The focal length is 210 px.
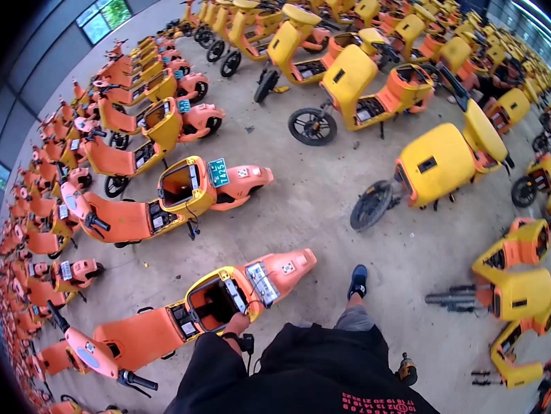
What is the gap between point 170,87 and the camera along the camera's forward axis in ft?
5.286

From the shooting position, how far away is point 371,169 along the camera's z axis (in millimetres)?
1492

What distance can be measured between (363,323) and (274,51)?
1.778 m

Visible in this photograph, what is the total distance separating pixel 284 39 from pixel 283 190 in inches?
45.06

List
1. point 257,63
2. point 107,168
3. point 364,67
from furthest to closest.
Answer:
point 257,63 → point 107,168 → point 364,67

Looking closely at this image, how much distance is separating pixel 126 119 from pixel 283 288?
2.284m

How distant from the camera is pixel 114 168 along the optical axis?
4.915ft

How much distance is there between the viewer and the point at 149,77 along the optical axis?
1.861 metres

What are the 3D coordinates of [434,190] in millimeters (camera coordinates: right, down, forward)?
(702, -79, 748)

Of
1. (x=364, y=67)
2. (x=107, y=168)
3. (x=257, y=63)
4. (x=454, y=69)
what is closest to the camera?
(x=364, y=67)

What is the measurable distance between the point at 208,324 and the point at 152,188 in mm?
1459

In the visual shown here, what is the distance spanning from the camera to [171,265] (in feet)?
4.742

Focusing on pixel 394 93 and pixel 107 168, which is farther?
pixel 107 168

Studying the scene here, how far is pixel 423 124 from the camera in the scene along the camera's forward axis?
56.34 inches

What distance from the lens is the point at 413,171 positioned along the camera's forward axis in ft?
2.643

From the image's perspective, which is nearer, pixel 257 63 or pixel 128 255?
pixel 128 255

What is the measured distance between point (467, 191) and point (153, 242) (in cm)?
256.7

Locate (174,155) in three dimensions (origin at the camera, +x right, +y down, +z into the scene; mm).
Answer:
(-948, -481, 1786)

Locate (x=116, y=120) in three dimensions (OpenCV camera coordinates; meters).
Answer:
(-1.769, -0.950, 1.698)

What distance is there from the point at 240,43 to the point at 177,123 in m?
1.099

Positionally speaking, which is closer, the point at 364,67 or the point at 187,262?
the point at 364,67

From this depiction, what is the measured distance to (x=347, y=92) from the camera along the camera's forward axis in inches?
39.60

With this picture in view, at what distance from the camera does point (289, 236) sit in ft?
4.655
